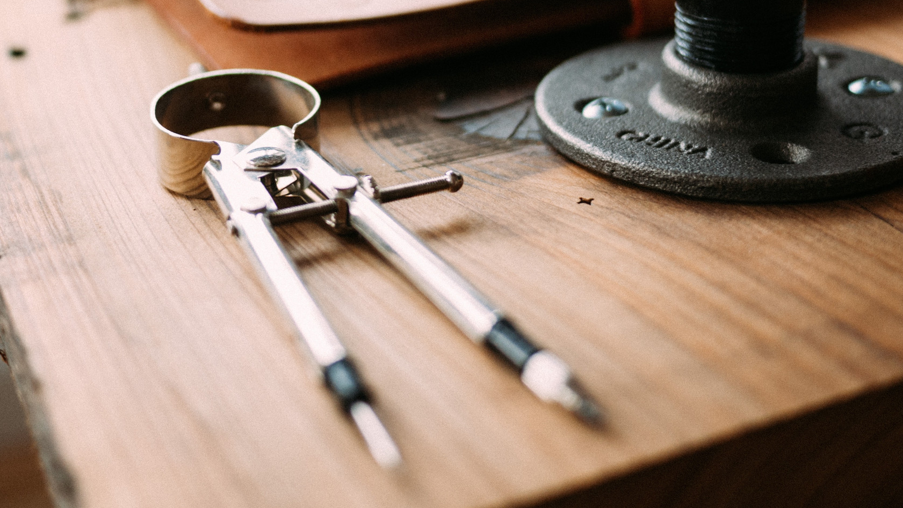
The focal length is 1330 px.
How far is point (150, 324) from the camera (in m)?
0.223
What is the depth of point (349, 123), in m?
0.293
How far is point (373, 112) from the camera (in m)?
0.298
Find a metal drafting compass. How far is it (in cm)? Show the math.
Position in the image: (341, 211)
Endpoints: (170, 85), (596, 421)
Size in pixels = √((596 - 170)² + (421 - 85)²) = 543 px
Actual size ≈ 9.8 cm
Distance = focal length · actual size / size in pixels = 1330 · 9.8 / 543 = 24.0 cm
